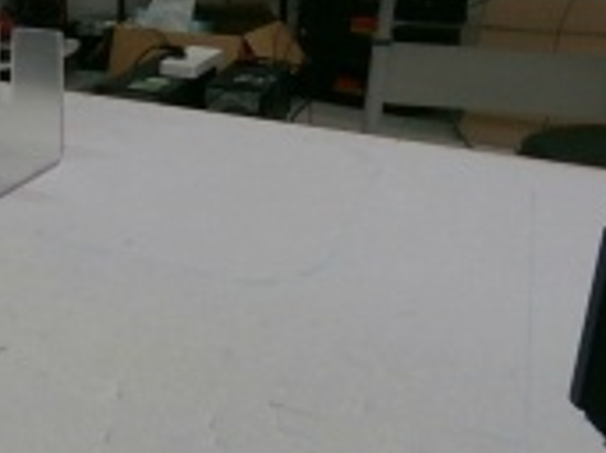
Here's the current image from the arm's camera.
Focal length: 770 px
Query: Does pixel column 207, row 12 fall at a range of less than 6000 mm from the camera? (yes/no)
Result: yes
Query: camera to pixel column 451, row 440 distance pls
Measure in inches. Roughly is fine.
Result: 9 in
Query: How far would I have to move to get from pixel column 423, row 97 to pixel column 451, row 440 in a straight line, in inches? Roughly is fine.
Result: 71 in
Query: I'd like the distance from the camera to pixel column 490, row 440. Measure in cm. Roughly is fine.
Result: 22 cm
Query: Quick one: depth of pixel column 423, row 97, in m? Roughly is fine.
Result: 1.96 m
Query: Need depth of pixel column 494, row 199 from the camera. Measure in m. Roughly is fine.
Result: 0.38 m
